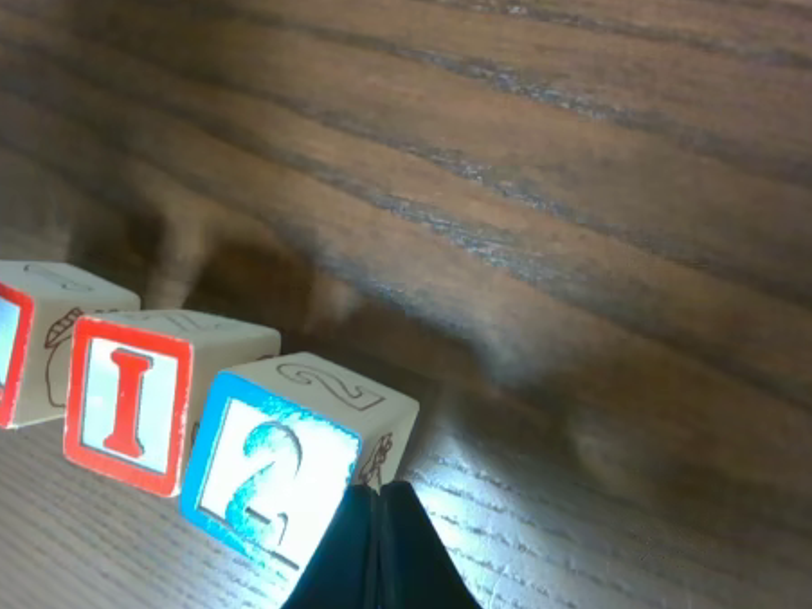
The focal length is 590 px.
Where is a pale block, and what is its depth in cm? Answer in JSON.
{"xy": [306, 426], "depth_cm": 9.3}
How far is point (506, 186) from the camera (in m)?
0.110
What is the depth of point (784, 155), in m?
0.093
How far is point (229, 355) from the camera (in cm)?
11.0
